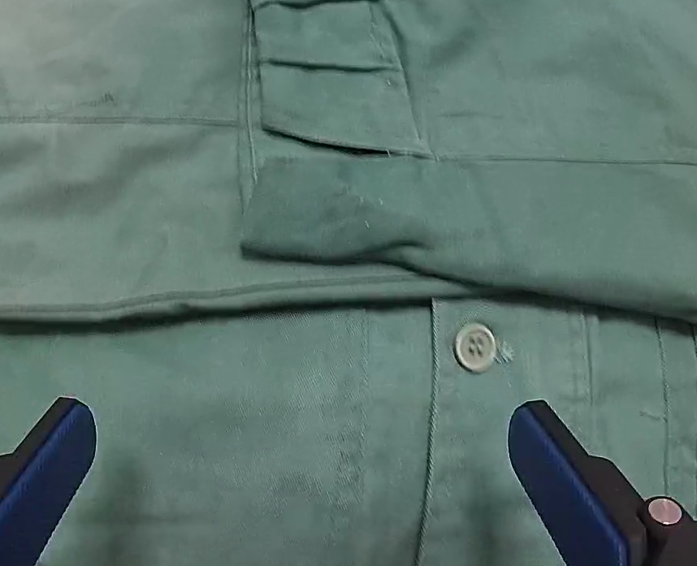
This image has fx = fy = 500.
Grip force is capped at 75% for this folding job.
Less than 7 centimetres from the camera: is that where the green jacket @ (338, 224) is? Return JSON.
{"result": false}
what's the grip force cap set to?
75%
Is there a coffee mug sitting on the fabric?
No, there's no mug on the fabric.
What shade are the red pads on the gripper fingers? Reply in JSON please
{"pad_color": "dark blue", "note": "the pads are blue, not red"}
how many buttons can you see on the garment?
Just one
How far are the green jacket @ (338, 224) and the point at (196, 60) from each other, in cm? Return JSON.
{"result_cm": 9.0}
